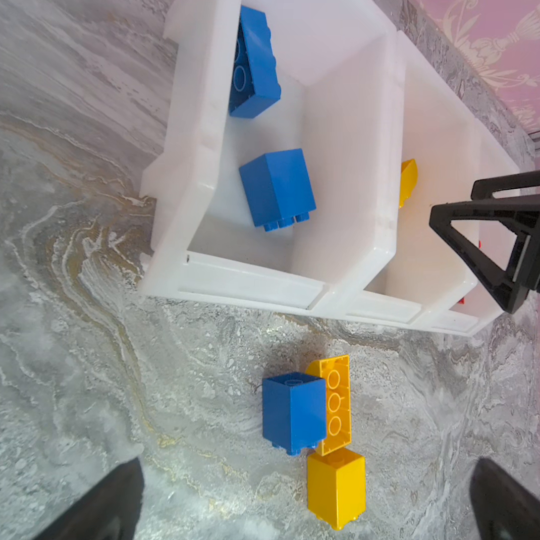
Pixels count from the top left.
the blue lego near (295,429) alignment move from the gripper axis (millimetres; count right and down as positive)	[-7, 87]
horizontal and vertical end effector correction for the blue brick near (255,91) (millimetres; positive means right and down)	[-30, -93]
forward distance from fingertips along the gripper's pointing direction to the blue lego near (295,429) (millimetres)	92
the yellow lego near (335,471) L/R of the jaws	right
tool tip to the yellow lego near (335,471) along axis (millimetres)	97
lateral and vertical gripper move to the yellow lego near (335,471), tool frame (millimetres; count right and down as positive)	[20, 132]
